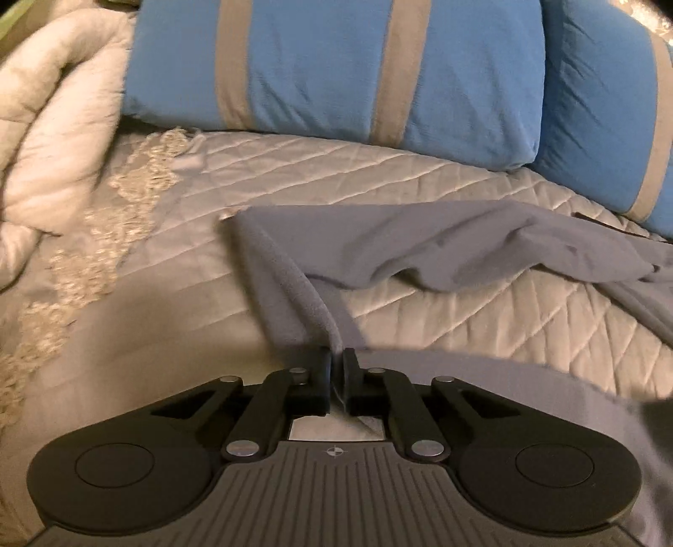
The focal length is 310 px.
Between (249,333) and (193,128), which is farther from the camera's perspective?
(193,128)

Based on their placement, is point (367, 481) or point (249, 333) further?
point (249, 333)

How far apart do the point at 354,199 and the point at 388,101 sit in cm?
13.3

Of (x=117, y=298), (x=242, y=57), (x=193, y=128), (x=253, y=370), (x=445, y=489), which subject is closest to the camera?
(x=445, y=489)

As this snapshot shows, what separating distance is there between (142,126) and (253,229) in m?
0.38

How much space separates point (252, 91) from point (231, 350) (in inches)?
12.17

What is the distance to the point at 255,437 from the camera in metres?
0.06

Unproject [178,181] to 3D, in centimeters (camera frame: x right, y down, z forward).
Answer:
(-18.9, -12.4, 33.2)

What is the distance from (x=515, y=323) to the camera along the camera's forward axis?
21.6 centimetres

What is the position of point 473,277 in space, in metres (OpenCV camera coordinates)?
(0.110, -0.006, 0.232)

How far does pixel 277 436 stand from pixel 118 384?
0.19 metres

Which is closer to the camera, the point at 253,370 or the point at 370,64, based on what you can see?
the point at 253,370

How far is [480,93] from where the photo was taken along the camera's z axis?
285 millimetres

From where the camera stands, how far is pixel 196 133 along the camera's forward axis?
36.3 cm

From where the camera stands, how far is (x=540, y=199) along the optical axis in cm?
31.6

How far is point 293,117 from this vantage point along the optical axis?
1.163 feet

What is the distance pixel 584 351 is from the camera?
205 millimetres

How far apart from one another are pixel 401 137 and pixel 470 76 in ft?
0.39

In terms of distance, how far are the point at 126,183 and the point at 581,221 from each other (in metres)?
0.53

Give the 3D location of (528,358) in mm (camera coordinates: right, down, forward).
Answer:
(143, 55, 197)

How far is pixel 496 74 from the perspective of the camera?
267 mm

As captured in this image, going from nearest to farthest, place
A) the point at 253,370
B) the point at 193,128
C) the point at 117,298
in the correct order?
the point at 253,370 < the point at 117,298 < the point at 193,128

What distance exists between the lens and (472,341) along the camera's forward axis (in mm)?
213
